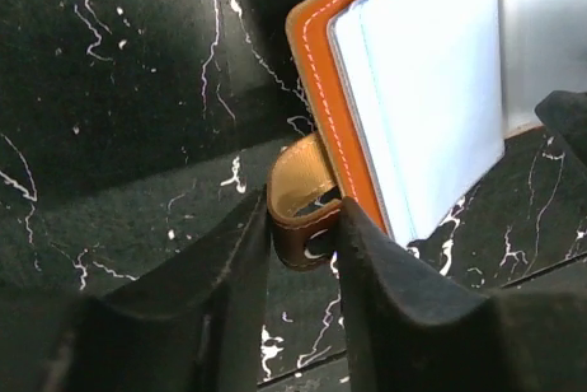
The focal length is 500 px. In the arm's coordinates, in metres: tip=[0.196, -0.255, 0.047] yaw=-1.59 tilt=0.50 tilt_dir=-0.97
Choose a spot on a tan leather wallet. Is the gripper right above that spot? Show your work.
Tan leather wallet: pixel (327, 161)
Going straight down, the gripper lands at: (302, 203)
Error right in the image ≈ 0.009 m
Error up in the image ≈ 0.011 m
Image right, in the arm's axes = (cos(yaw), sin(yaw)) = (cos(-1.59), sin(-1.59)) = (-0.019, -1.000)
Image up, in the arm's axes = (-sin(yaw), cos(yaw)) = (1.000, -0.019)
Move = error right × image right + error up × image up = 0.009 × (-0.019, -1.000) + 0.011 × (1.000, -0.019) = (0.011, -0.009) m
New position = tip + move = (0.196, -0.255) + (0.011, -0.009) = (0.207, -0.264) m
Distance to move = √(0.011² + (-0.009)²) = 0.014 m
Lined up (within 0.02 m)? 0.014 < 0.02, so yes
